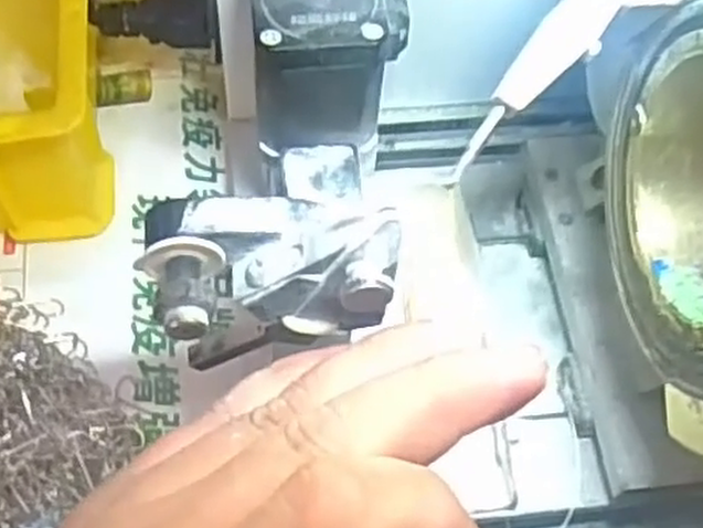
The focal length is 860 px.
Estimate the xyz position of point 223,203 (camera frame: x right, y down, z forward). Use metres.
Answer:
(-0.031, -0.014, 0.204)

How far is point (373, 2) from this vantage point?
0.274 metres

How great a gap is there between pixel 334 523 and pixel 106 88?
0.298 m

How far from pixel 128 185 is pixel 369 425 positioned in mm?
231

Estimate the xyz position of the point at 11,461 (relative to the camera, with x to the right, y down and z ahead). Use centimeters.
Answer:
(-11.8, 6.8, 29.1)

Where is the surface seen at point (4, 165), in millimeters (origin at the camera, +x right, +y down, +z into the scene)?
(-127, -36, 312)

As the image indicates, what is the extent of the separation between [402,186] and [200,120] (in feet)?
0.366

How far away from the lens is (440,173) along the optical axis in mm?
326

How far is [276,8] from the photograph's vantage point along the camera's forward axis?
270 mm

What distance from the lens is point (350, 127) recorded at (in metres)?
0.296

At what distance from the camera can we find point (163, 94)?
393 millimetres

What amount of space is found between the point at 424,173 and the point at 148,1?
0.438 feet

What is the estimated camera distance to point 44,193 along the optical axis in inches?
13.08

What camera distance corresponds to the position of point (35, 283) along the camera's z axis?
0.340 meters

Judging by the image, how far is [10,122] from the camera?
287 millimetres

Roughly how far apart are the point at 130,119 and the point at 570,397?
0.223m

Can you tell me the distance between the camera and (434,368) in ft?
0.567
